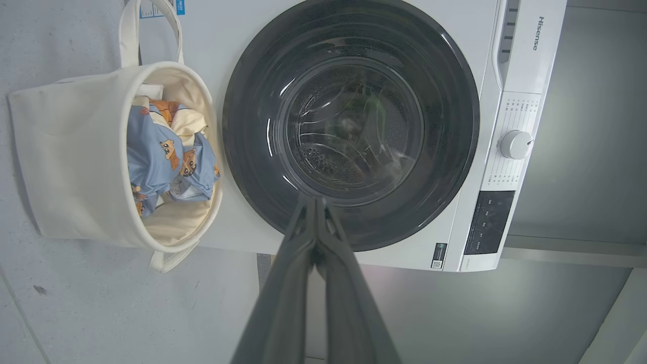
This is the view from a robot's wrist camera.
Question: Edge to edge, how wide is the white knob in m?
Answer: ~0.052 m

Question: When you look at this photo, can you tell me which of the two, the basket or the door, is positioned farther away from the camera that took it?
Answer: The door

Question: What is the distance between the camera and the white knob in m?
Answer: ~0.454 m

